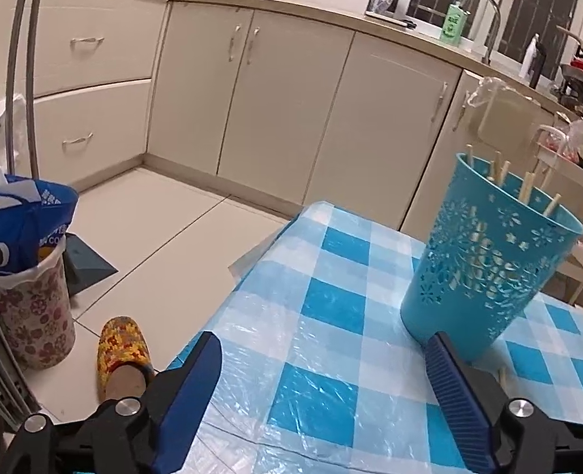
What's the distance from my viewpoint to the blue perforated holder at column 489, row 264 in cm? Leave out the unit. 22.6
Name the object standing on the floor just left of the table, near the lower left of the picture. It is a patterned orange-brown shoe or slipper.
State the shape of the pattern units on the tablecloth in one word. Square
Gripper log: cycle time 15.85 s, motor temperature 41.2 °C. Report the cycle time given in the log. The cycle time is 15.85 s.
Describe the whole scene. A table with a checked cloth stands in a kitchen, with a blue perforated holder on its right side. Pale cabinets and a countertop run along the back, and the floor is tiled. Dark gripper fingers are visible along the bottom edge.
